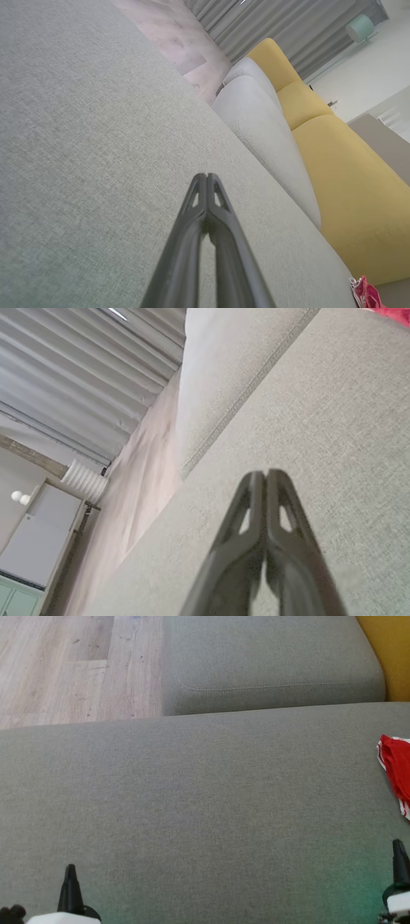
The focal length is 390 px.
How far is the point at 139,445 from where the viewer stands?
10.801 feet

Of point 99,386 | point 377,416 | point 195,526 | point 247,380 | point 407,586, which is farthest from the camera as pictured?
point 99,386

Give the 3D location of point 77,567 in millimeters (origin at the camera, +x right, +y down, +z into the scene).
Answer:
(-890, 742, 2929)

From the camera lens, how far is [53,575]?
2.608 metres

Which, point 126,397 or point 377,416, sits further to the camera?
point 126,397

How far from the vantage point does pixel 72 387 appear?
154.93 inches

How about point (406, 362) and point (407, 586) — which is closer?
point (407, 586)

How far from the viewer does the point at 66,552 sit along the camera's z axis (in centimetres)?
281.7

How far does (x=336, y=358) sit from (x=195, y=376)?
57.0 cm

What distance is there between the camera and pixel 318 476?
233 mm

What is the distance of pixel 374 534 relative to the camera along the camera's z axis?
17.9 cm

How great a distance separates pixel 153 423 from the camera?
329.2 centimetres

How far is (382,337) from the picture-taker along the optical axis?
24.9cm

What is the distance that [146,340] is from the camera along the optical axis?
369.6cm

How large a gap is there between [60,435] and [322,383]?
4.191 meters

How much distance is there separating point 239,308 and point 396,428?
26.29 inches

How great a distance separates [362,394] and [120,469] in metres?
3.393

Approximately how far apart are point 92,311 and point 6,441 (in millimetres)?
1337

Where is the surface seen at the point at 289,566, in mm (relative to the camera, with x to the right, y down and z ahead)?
(16, 20, 72)

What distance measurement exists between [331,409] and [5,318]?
13.193ft

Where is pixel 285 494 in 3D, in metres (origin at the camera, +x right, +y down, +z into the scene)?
(0.019, 0.008, 0.092)

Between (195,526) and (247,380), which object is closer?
(195,526)

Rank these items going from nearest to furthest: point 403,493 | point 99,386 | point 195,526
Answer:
1. point 403,493
2. point 195,526
3. point 99,386
